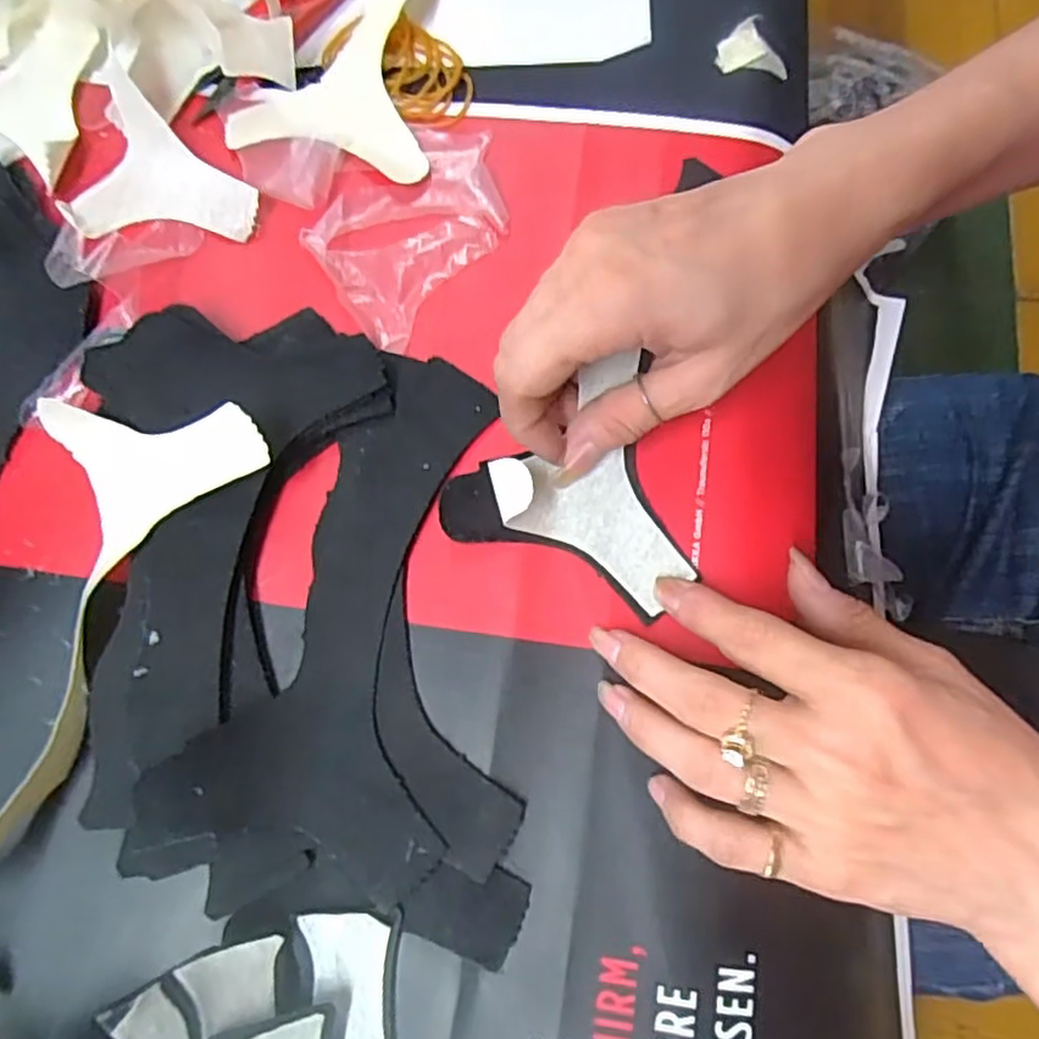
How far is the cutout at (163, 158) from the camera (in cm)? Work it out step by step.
Opposite edges: (111, 47), (110, 234)
Physical span ≈ 7.9 cm
Span in pixels = sqrt((111 - 110)^2 + (234 - 47)^2) = 187 px
Focal length ≈ 740 px
Depth = focal length * physical span / span in pixels = 740 * 7.9 / 187 = 31.3 cm
